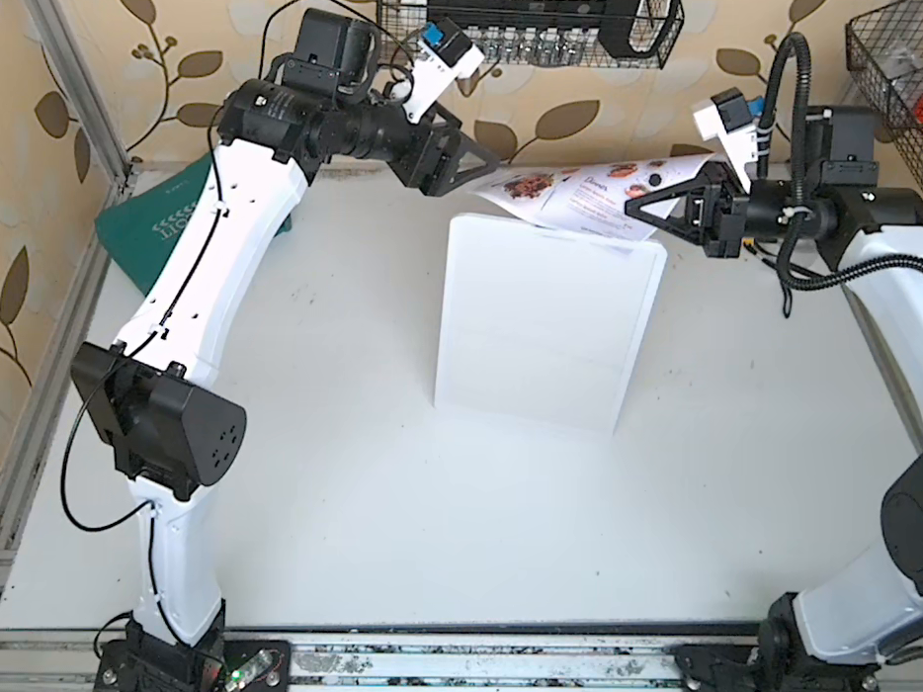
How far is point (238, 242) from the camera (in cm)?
52.4
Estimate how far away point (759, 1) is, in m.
1.030
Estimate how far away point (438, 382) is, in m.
0.921
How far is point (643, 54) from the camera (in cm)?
91.0
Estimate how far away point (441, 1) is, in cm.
85.8
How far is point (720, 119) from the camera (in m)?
0.659
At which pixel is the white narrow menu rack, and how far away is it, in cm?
(508, 295), 78.1 cm
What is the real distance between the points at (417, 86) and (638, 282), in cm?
31.8
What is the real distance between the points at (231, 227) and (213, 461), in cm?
17.5
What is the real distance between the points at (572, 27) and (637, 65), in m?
0.103
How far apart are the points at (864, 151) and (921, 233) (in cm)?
10.2
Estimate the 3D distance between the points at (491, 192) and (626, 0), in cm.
28.5
